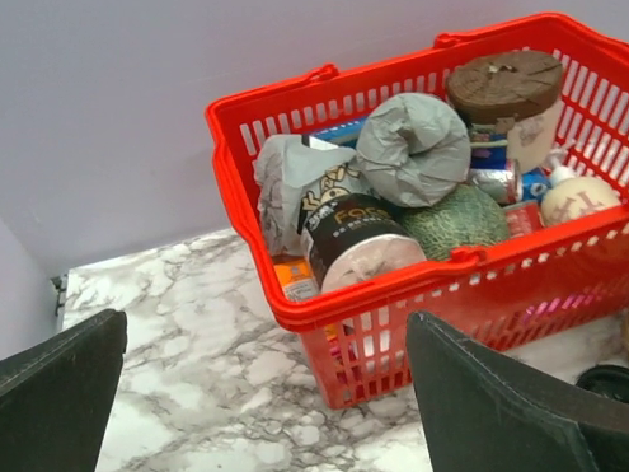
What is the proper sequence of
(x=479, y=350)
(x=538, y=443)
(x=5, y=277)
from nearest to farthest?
(x=538, y=443) < (x=479, y=350) < (x=5, y=277)

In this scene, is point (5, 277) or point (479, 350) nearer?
point (479, 350)

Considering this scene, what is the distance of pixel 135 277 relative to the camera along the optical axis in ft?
2.336

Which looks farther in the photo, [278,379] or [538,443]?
[278,379]

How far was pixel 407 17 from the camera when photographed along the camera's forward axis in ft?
2.031

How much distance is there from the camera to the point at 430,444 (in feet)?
0.416

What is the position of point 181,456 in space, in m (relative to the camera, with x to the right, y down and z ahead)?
(-0.145, 0.239, 0.523)

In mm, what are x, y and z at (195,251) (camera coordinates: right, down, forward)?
(-180, 23, 740)

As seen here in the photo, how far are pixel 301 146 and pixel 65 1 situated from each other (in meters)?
0.287

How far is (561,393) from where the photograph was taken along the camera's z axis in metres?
0.085

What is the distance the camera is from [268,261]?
386mm

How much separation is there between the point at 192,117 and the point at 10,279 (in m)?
0.324

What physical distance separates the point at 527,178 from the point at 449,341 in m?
0.555

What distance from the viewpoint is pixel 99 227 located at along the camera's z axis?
71.0 centimetres

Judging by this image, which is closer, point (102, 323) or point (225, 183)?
point (102, 323)

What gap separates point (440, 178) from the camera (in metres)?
0.492

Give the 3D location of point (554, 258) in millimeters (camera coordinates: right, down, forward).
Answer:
(201, 20, 427)

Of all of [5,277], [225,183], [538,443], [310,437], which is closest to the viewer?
[538,443]

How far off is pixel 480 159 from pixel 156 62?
1.289 feet

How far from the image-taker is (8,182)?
626mm

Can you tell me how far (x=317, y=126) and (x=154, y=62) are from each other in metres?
0.204

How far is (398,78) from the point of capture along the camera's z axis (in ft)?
1.993

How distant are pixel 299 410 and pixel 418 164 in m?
0.295
